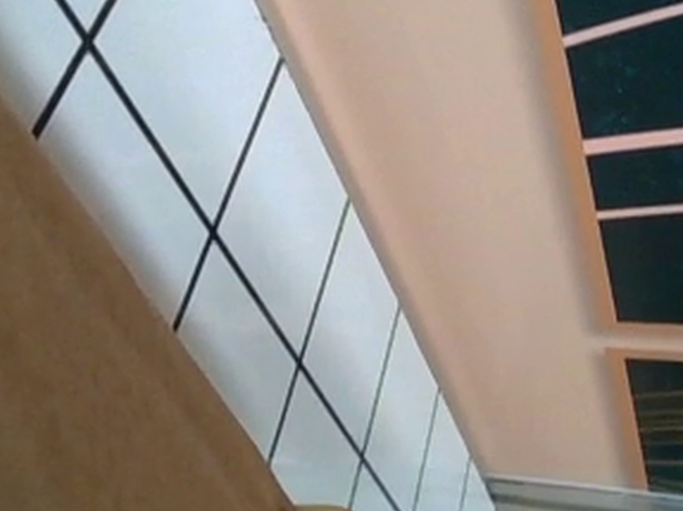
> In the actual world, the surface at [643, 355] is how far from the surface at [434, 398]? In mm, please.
Around 137 millimetres, point to point.
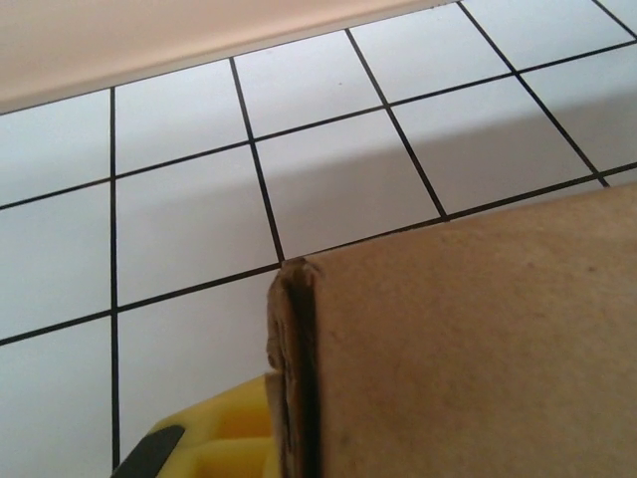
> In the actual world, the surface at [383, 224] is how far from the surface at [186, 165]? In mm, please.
Around 141 millimetres, point to point.
